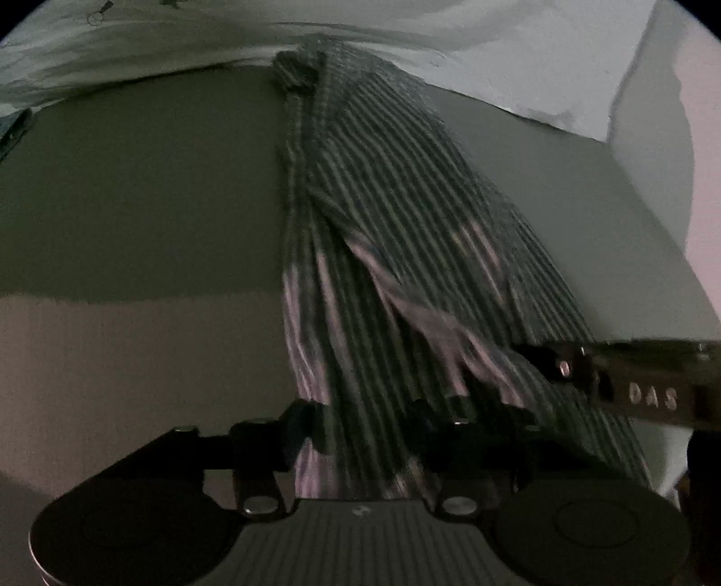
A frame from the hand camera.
What margin of depth does point (455, 478) have over point (605, 515)?
23 mm.
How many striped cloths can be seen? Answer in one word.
One
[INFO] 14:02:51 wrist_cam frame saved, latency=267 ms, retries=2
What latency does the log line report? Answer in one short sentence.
The reported latency is 267 ms.
Depth reading at the pale crumpled sheet at (496, 54)?
461 mm.
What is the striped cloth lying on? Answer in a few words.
a plain greyish surface
Need to know how much deeper point (435, 63) is than point (244, 243).
By about 224 mm.
How far away from the viewer does point (618, 145) sit?
Maybe 565 mm.
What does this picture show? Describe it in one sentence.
A dark gripper is close to a crumpled striped cloth spread on a plain greyish surface, with a pale sheet along the far edge.
